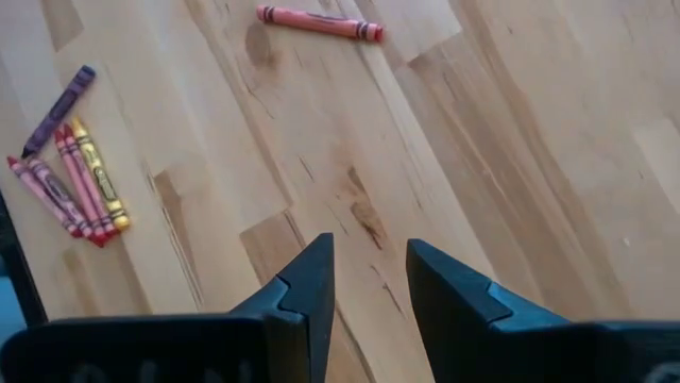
If grasping right here misses the red crayon at x=92, y=190, was the gripper too far to the left or right in the camera view? Right
Would the yellow crayon at x=92, y=160 appear on the right or left if this photo were shown mirrored? Right
Suppose the red crayon at x=92, y=190 is slid to the right in the camera's view while the gripper stays still. Relative to the gripper, is the red crayon at x=92, y=190 moving away from it or toward it? Toward it
If the pink crayon at x=98, y=237 swapped spots with whatever lies at the centre of the frame, would the centre item head left or right? Left
